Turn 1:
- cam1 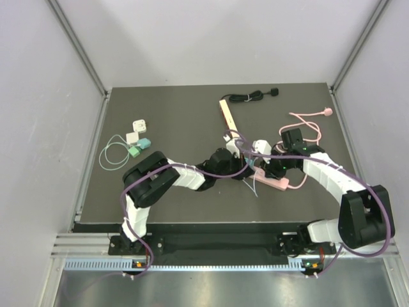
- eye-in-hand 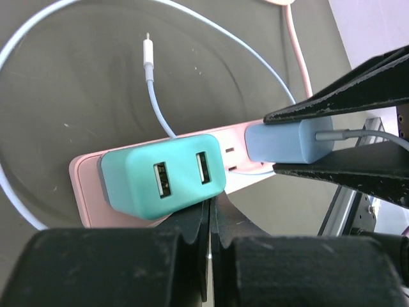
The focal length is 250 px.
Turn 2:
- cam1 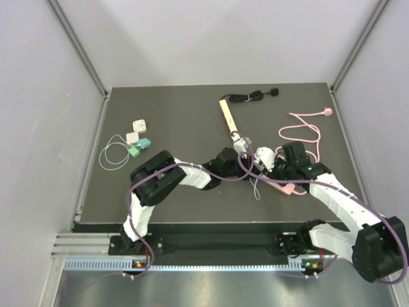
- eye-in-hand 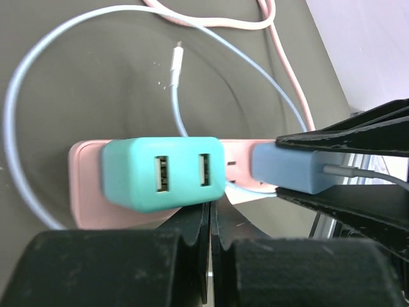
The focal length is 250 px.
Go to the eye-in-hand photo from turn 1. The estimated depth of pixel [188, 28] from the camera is 0.199 m.
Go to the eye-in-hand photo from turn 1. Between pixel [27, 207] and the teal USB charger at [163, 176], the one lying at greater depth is pixel [27, 207].
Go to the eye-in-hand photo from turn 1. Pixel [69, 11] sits 0.141 m from the camera.
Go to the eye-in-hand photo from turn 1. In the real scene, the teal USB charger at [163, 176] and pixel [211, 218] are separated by 0.023 m, point to point.
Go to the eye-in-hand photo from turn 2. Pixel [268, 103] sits 0.270 m from the camera.
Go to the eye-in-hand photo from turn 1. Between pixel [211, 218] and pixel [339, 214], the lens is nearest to pixel [211, 218].
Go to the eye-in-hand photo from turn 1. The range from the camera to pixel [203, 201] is 0.107 m.
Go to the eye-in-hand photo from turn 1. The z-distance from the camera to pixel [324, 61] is 0.364 m.
